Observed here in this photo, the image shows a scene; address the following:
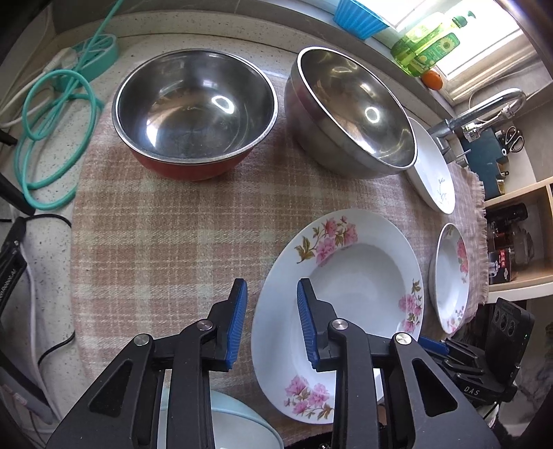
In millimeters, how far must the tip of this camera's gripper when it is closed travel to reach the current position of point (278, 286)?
10

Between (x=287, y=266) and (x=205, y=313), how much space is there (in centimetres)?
6.9

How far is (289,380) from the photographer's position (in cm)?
12.6

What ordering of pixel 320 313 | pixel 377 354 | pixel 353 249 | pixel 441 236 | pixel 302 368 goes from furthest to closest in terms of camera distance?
1. pixel 441 236
2. pixel 353 249
3. pixel 302 368
4. pixel 320 313
5. pixel 377 354

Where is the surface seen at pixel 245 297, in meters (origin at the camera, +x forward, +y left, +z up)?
(0.109, 0.014, -0.036)

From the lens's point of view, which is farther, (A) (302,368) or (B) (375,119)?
(B) (375,119)

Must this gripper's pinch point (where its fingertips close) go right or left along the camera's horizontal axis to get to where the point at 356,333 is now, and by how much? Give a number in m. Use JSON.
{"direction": "right", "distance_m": 0.033}

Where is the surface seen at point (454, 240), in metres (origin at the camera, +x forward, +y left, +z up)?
(0.271, -0.319, -0.019)

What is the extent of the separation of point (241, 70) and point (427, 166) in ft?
1.22

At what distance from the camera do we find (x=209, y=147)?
0.496 ft

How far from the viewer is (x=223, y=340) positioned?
2.80 inches

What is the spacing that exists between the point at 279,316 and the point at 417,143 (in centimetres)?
39.6

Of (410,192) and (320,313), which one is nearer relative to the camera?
(320,313)

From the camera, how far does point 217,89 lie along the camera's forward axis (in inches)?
5.63

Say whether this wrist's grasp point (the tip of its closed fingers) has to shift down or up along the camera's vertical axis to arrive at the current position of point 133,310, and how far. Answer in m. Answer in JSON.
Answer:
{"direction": "down", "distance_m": 0.023}

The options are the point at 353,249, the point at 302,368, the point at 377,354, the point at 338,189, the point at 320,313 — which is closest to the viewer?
the point at 377,354

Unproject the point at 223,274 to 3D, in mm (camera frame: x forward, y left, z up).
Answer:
(151, 36, -33)

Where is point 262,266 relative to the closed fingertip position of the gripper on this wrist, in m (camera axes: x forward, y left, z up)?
(0.032, 0.007, 0.006)

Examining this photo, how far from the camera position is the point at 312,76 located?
6.19 inches

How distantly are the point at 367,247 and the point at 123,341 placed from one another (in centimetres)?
21.8

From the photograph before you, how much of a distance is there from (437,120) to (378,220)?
582 millimetres

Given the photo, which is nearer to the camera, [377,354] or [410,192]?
[377,354]

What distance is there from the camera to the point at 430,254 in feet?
0.86

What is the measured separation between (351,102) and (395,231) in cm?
14.5

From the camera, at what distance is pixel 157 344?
66 mm

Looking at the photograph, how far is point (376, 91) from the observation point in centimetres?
18.5

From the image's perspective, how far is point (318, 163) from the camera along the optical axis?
20.2cm
